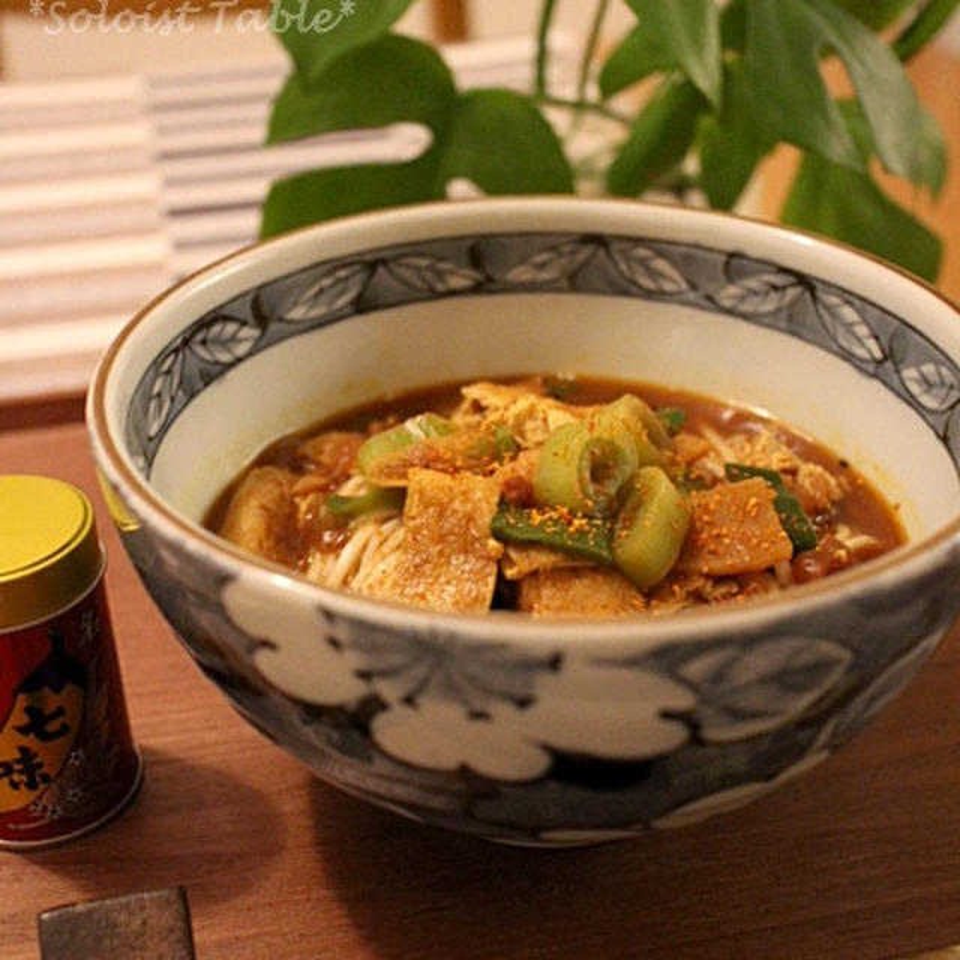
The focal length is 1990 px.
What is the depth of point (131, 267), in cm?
72.8
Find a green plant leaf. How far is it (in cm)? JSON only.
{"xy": [456, 150], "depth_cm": 60.6}
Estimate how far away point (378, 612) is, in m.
0.357
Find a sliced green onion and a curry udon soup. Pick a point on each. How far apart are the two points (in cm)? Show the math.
Sliced green onion: at (650, 528), depth ≈ 43.3 cm
Curry udon soup: at (557, 503), depth ≈ 44.3 cm
Gap in the image plane ≈ 2.1 cm
Depth gap = 44.3 - 43.3 = 1.0 cm
Distance = sqrt(gap in the image plane^2 + depth gap^2) = sqrt(2.1^2 + 1.0^2) = 2.3 cm
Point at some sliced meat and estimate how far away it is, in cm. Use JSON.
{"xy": [443, 545], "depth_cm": 43.6}
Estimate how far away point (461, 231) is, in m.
0.521
